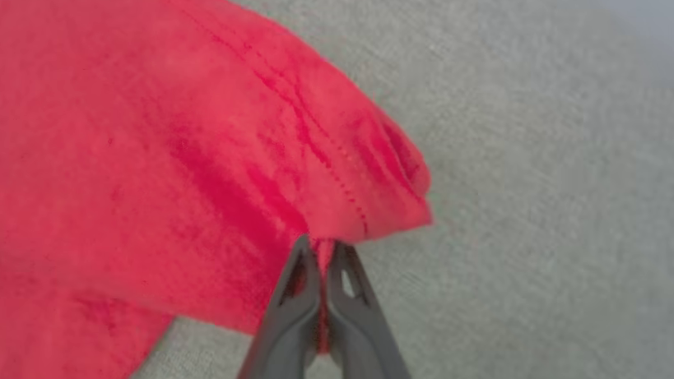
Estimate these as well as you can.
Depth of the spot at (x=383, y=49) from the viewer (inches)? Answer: Roughly 7.6 in
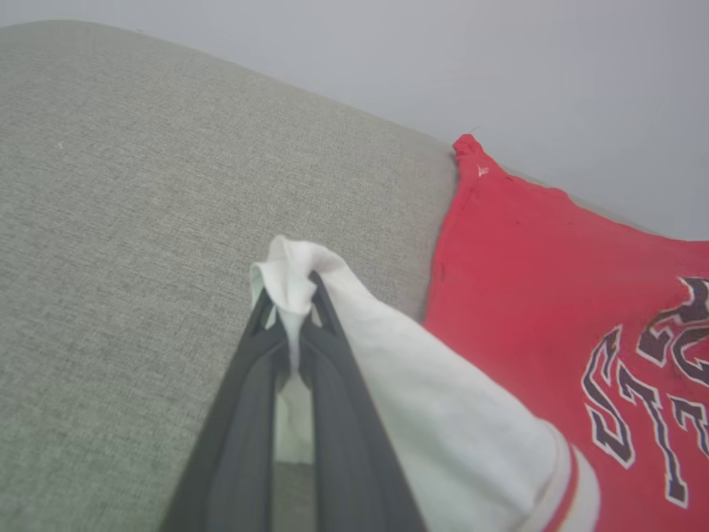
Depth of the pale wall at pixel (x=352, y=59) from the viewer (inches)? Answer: Roughly 21.1 in
